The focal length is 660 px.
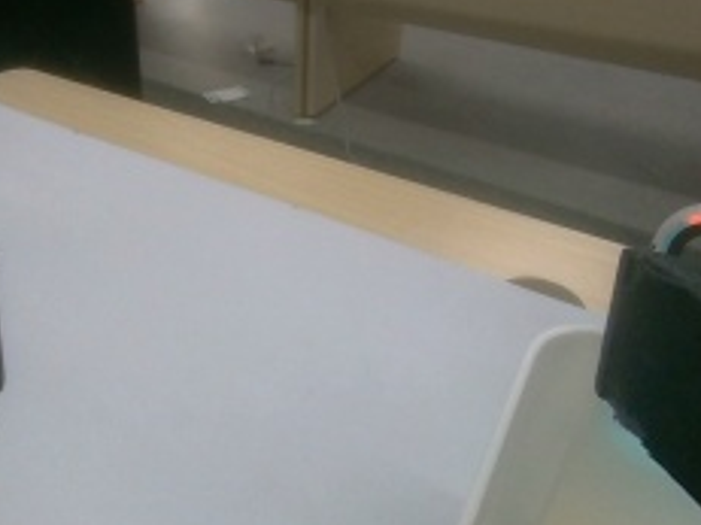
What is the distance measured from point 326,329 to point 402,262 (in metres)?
0.07

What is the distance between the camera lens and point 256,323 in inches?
13.56

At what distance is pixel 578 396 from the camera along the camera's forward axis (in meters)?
0.22

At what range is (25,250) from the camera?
0.38 m

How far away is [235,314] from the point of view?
0.35 meters

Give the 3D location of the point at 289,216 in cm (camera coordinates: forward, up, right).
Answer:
(41.9, 2.9, -4.0)

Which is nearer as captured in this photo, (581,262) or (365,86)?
(581,262)

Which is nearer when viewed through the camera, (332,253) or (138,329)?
(138,329)

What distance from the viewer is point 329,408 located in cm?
30.6

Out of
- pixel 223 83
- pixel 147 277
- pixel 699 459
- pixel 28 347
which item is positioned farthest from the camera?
pixel 223 83

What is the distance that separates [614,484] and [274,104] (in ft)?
5.93

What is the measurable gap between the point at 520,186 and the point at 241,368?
1.44 metres

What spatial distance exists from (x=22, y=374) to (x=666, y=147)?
1879mm

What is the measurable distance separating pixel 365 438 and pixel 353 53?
1.79 metres

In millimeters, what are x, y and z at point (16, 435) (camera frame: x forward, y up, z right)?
(276, -78, -148)

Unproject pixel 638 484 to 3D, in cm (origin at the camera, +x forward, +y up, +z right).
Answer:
(24.0, -7.2, 9.3)

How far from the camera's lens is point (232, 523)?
257 mm

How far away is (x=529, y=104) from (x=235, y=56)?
958 millimetres

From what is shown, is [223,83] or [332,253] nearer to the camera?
[332,253]

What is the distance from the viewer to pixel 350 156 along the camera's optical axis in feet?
5.66

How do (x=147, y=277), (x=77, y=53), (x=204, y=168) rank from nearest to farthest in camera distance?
(x=147, y=277), (x=204, y=168), (x=77, y=53)

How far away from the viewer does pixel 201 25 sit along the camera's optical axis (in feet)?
7.92

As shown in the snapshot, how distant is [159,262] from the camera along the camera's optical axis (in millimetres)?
376
